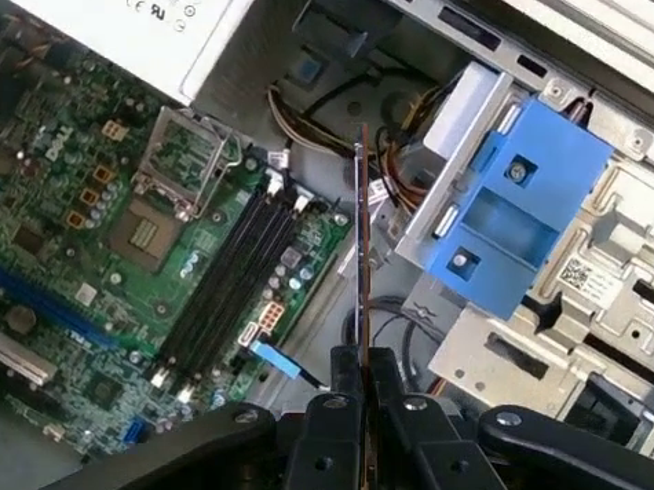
### If the robot picked up the blue drive bracket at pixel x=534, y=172 and carried it to the motherboard at pixel x=121, y=252, would that object end up farther from the camera or closer to it than where it started?
Options: closer | farther
farther

### The blue drive bracket stays put; if you carried the motherboard at pixel x=121, y=252 there, would you move it right or left across the image?
Options: right | left
right

### To get the blue drive bracket to the motherboard at pixel x=121, y=252, which way does it have to go in the frame: down or up?
Options: down | up
down

### Is the blue drive bracket less than 19 millimetres wide from edge to edge?
Options: Yes | No
No

